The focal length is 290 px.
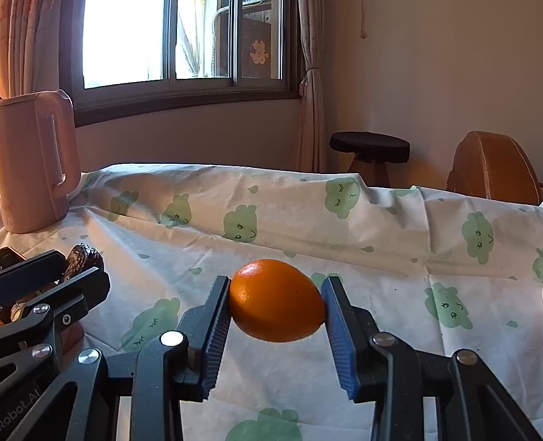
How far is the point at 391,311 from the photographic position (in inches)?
8.87

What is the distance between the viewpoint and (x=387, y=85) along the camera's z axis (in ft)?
6.656

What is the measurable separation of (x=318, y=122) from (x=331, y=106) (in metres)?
0.286

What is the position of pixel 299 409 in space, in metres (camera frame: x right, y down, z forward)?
(0.017, 0.119, 0.151)

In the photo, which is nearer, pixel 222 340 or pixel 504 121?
pixel 222 340

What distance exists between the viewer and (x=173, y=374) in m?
0.068

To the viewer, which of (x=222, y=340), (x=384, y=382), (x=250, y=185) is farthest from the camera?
(x=250, y=185)

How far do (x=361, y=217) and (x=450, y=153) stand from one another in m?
2.161

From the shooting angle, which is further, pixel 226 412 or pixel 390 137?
pixel 390 137

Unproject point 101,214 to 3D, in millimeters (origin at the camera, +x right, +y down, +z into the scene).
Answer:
(-250, -7, 369)

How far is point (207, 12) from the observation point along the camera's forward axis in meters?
1.379

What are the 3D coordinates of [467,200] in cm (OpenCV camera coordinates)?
(24.6, -2.2, 30.0)

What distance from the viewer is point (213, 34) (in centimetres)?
148.2

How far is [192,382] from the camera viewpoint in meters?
0.066

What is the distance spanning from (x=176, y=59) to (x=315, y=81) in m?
1.171

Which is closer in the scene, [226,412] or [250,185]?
[226,412]

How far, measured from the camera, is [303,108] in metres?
2.176

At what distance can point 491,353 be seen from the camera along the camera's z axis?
0.163 meters

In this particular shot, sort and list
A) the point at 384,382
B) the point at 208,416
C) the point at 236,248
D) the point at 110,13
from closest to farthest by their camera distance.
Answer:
the point at 384,382
the point at 208,416
the point at 236,248
the point at 110,13

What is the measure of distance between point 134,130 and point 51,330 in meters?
1.303

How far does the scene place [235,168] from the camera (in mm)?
387

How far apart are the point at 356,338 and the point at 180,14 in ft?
5.671

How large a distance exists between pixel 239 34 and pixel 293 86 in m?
0.689
